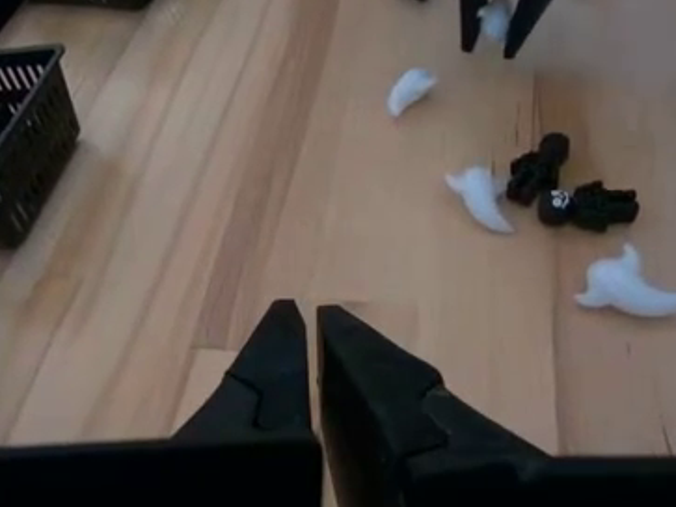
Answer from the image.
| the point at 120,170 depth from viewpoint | 31.9 centimetres |
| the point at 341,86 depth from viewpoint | 32.6 centimetres |
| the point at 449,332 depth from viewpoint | 23.1 centimetres |
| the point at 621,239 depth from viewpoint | 24.2 centimetres |
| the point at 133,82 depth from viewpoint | 36.6 centimetres |
